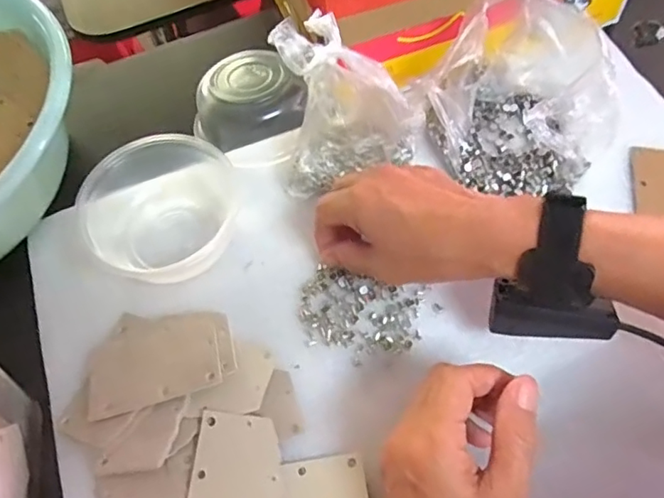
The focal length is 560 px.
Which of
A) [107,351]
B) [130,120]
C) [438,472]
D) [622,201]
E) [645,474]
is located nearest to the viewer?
[438,472]

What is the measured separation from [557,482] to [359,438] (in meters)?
0.121

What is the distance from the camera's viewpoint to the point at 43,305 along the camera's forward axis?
15.89 inches

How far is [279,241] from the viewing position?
0.412 meters

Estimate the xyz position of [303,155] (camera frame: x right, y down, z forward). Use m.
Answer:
(-0.021, -0.071, 0.422)

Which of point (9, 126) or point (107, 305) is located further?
point (9, 126)

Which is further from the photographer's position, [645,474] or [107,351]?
[107,351]

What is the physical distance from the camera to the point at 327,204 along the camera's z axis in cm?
35.7

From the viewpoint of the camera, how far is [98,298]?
39.8 cm

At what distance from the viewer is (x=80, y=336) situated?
38.5cm

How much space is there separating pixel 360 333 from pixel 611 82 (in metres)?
0.236

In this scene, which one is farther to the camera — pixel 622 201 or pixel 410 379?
pixel 622 201

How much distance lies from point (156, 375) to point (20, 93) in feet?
1.024

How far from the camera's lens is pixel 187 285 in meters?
0.397

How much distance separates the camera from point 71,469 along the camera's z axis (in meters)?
0.341

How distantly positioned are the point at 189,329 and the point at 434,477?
183 mm

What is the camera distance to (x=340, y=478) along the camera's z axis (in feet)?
1.068

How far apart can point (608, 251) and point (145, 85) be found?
0.441m

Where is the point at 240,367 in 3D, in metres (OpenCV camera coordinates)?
(-0.058, 0.075, 0.350)

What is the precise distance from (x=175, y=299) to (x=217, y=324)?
0.047 meters

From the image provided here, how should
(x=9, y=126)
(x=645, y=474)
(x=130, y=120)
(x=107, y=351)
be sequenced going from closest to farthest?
1. (x=645, y=474)
2. (x=107, y=351)
3. (x=9, y=126)
4. (x=130, y=120)

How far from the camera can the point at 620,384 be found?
33.8 cm

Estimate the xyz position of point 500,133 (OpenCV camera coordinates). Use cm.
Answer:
(13.7, -9.3, 45.0)
